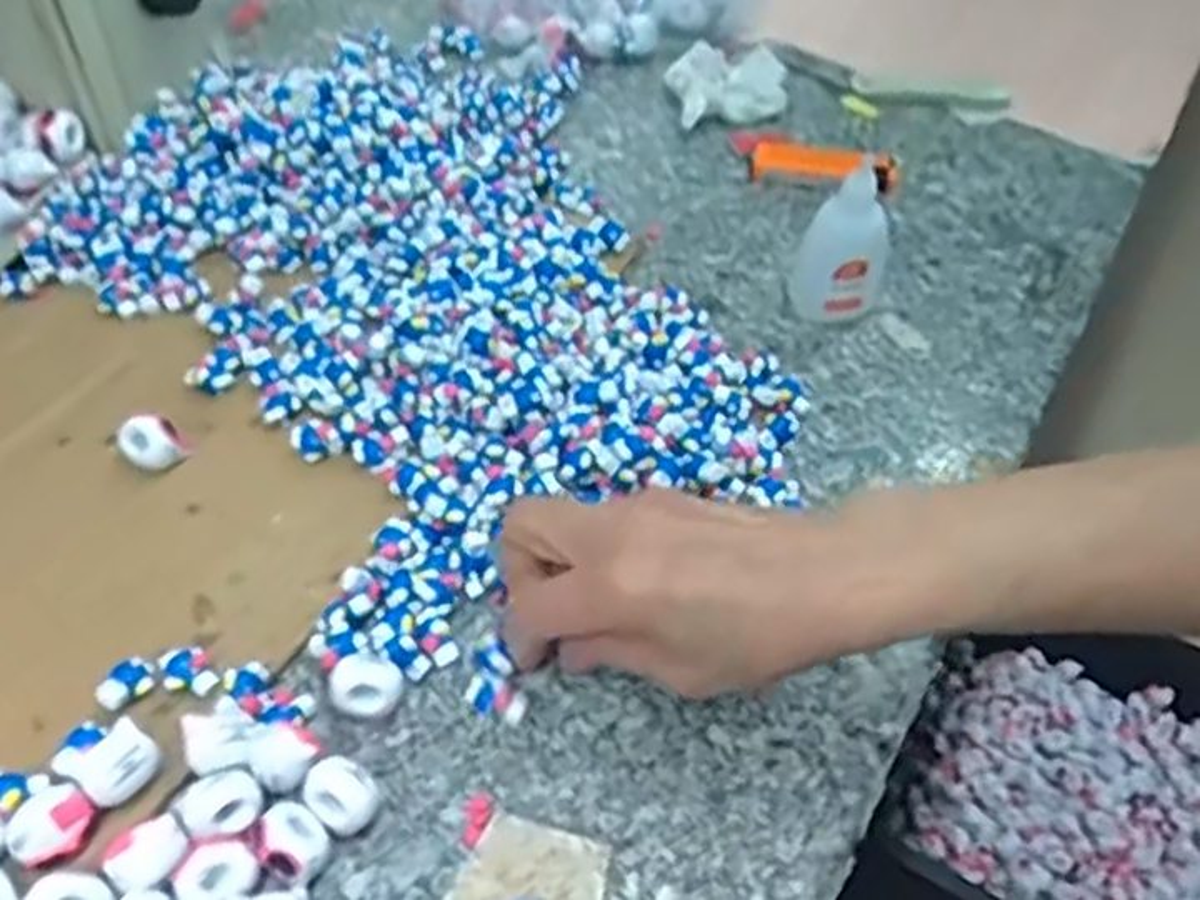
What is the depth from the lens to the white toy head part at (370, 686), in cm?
41.8
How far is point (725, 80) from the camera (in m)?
0.70
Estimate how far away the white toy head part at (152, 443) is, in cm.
48.5
